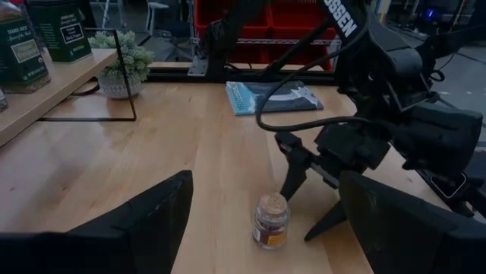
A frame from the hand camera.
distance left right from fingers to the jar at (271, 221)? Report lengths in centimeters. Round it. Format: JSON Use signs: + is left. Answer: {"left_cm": -2}
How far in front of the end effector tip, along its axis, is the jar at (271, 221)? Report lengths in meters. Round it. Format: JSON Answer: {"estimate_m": 0.12}
